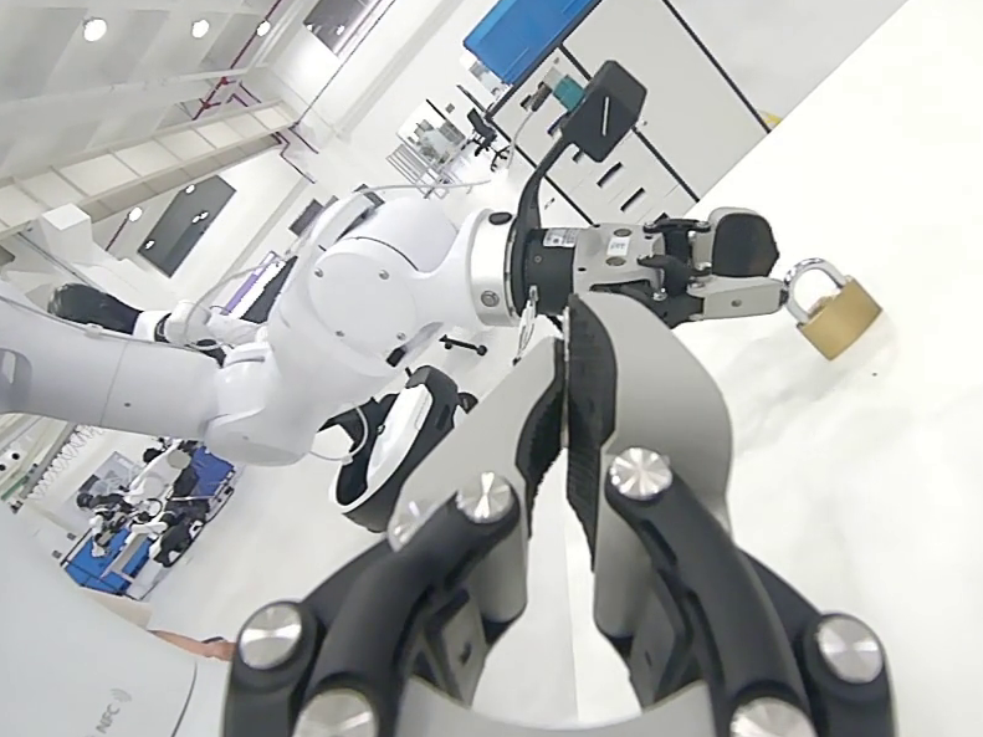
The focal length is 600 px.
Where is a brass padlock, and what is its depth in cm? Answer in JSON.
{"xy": [841, 316], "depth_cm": 35.6}
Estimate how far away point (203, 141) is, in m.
5.61
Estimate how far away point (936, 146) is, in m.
0.41
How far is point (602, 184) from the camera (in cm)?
205.8
